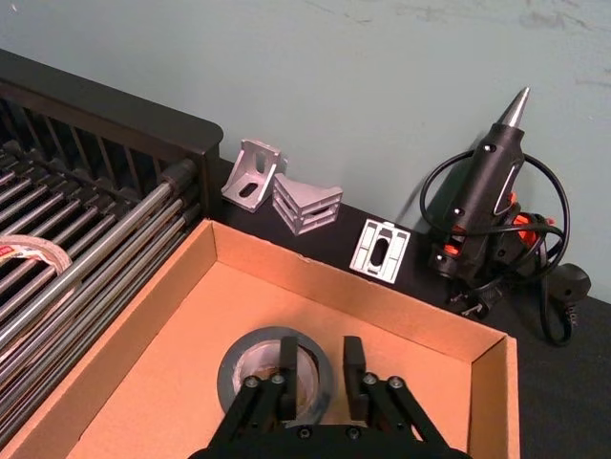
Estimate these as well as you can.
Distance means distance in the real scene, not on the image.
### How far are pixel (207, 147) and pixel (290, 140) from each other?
11.1 centimeters

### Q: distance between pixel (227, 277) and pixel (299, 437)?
16.3 centimeters

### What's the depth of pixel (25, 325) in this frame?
15.0 centimeters

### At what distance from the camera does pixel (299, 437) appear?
11.6 centimeters

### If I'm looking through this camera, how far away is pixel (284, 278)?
26.0 centimeters

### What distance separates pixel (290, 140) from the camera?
32.2 centimeters

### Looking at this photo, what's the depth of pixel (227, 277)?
26.7 centimeters

